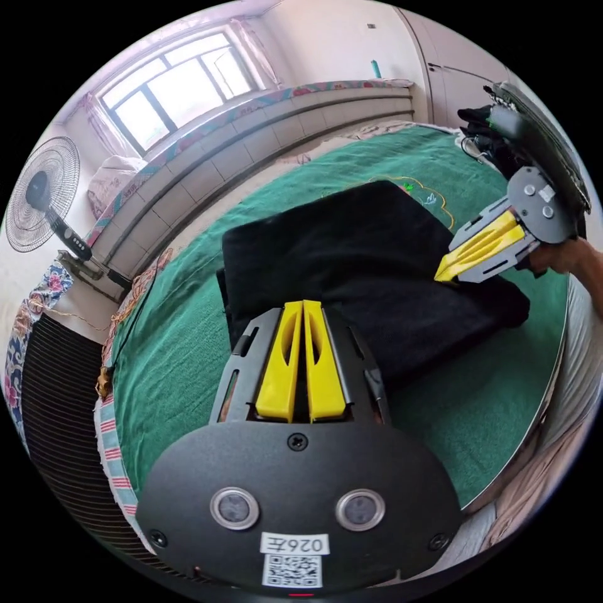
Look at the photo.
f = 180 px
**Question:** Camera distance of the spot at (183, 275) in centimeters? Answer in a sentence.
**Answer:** Looking through the camera, the spot at (183, 275) is about 40.2 cm away.

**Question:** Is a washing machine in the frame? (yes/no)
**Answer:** no

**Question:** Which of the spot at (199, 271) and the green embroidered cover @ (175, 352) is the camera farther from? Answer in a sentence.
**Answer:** Of the spot at (199, 271) and the green embroidered cover @ (175, 352), the camera is farther from the spot at (199, 271).

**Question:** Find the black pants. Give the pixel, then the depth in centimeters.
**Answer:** (370, 263), 22.7 cm

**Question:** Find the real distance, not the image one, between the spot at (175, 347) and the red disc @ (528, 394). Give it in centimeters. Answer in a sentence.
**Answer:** This image doesn't seem to have a red disc in it.

